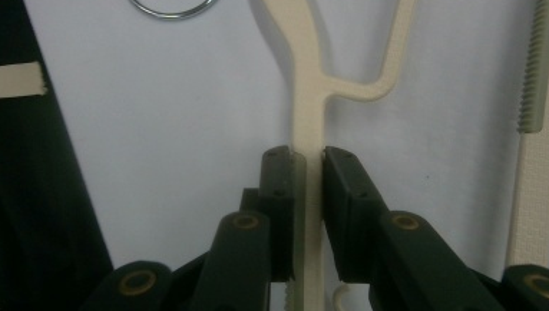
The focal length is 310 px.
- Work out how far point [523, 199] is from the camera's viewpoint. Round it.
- 4 inches.
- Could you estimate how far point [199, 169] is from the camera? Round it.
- 5 inches.
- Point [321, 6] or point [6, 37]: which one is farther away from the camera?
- Point [6, 37].
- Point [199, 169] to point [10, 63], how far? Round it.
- 8 inches.
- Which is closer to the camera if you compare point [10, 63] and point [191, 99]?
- Point [191, 99].
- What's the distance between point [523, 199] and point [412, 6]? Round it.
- 3 inches.
